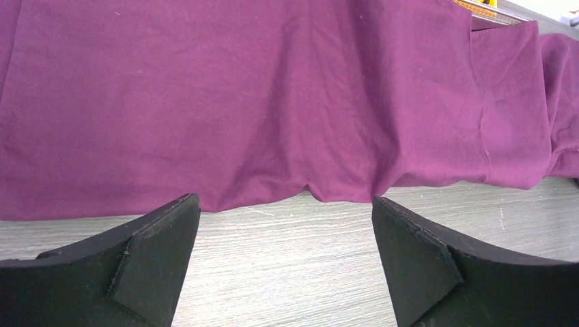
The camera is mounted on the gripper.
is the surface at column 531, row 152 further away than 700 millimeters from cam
no
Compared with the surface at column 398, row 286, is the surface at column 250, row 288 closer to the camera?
no
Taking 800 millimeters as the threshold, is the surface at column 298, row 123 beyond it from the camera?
no
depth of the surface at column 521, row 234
Estimated at 555 millimeters.
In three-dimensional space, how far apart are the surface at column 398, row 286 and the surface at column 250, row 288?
Looks like 254 millimeters.
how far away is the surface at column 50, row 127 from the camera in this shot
Around 268 millimeters.
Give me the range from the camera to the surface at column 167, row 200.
302 millimeters, roughly.
